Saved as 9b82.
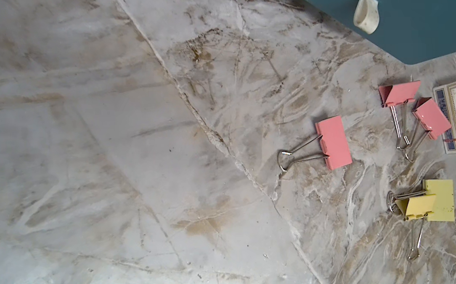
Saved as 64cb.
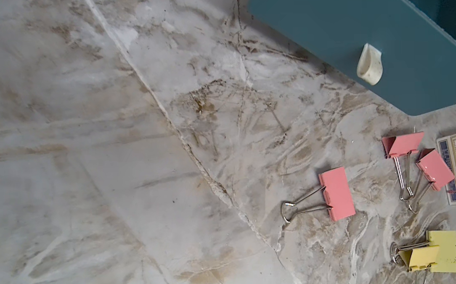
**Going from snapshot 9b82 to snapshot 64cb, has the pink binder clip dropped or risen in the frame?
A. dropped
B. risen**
A.

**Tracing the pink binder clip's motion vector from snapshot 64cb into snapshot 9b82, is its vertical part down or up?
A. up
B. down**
A.

